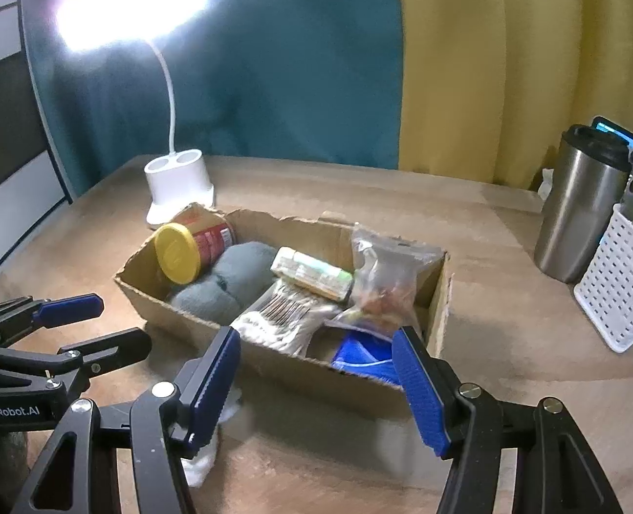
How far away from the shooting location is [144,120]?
0.534 m

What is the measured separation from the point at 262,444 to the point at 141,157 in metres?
0.682

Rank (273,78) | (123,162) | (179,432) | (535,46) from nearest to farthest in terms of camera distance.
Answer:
(179,432) < (535,46) < (273,78) < (123,162)

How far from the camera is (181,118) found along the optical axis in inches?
20.24

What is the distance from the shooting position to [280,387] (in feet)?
0.688

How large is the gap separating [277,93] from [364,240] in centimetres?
33.6

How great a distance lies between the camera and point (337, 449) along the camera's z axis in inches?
6.89

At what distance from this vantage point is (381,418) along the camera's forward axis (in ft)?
0.612

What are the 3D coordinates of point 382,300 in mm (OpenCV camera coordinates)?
(46, 31, 205)

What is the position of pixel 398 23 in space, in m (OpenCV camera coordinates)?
(0.110, -0.313, 0.302)

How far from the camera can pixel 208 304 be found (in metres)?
0.234

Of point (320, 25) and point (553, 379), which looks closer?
point (553, 379)

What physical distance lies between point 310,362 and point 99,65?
0.717 meters

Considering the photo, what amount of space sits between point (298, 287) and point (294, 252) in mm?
29

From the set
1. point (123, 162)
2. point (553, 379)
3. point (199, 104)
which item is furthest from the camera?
point (123, 162)

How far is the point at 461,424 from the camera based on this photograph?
65mm

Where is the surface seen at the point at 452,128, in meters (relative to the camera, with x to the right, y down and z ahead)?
(0.203, -0.192, 0.386)

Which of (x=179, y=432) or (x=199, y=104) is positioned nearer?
(x=179, y=432)

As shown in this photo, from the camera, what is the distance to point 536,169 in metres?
0.399

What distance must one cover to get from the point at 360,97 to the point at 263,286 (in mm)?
320

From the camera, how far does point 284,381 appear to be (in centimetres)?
19.6

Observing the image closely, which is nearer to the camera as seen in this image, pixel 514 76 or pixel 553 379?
pixel 553 379

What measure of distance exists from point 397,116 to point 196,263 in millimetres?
356
